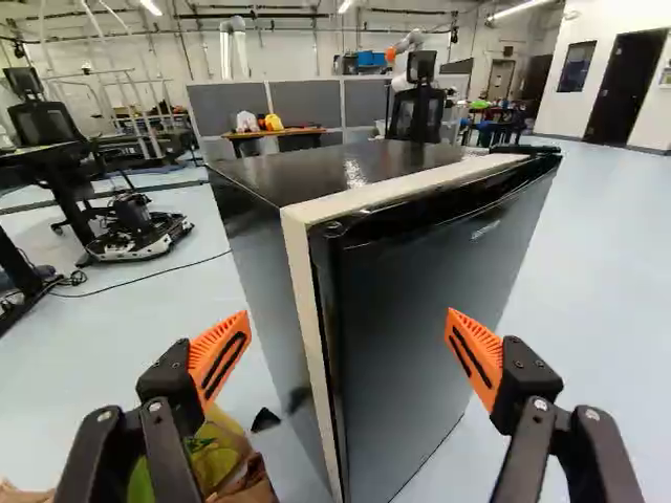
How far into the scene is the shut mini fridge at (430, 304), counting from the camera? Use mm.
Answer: 304 millimetres
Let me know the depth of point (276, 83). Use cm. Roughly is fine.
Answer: 264 centimetres
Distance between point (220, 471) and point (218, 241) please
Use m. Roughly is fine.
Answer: 1.64 metres
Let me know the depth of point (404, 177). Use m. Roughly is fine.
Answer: 0.28 metres
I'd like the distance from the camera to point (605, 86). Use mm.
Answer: 4834 millimetres
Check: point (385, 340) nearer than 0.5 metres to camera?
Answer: Yep
